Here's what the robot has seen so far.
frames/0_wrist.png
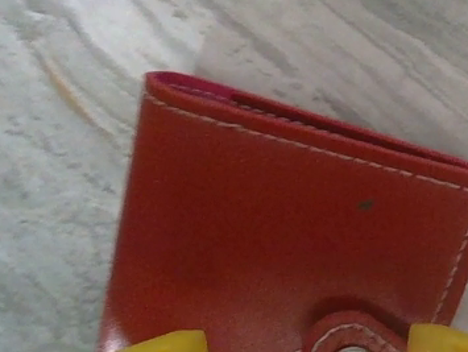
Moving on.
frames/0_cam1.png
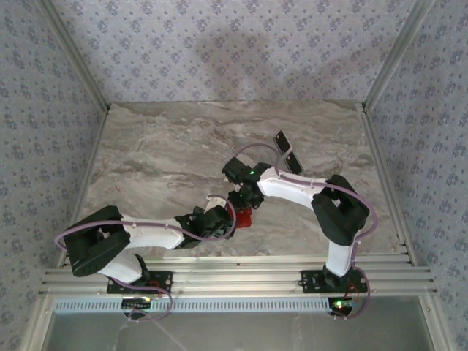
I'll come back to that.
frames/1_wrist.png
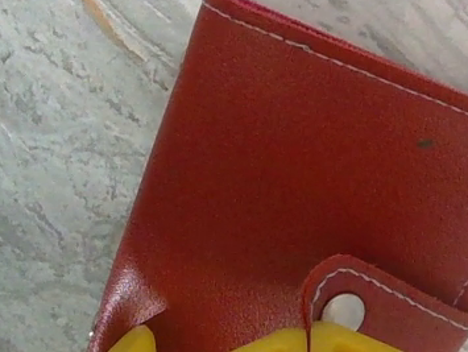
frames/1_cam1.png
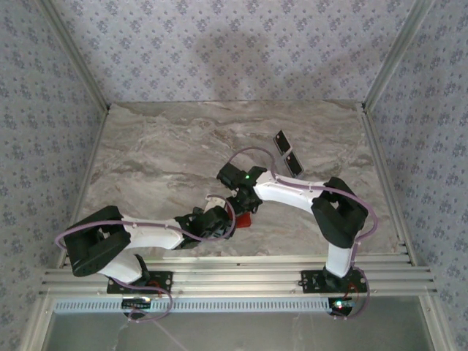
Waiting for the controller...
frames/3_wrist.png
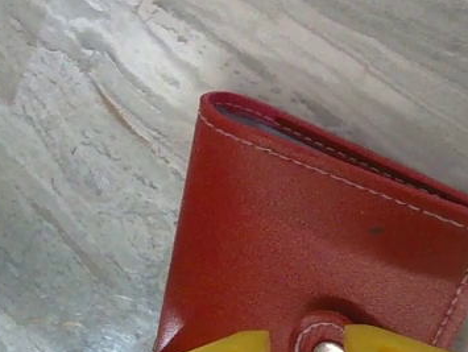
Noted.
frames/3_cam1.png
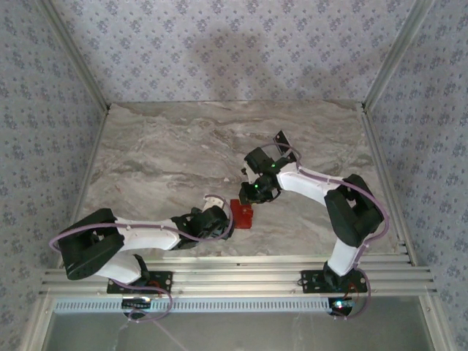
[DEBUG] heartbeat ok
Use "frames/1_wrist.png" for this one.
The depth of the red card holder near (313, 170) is 4 in.
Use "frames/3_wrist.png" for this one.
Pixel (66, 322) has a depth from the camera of 8 in.
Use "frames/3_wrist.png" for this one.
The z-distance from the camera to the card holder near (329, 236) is 4 in.
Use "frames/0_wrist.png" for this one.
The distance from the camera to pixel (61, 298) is 6 in.
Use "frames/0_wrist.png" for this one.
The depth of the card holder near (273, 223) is 4 in.
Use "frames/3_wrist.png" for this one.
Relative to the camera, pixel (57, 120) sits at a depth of 7 in.
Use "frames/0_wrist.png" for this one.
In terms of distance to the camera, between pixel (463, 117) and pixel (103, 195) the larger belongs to pixel (103, 195).
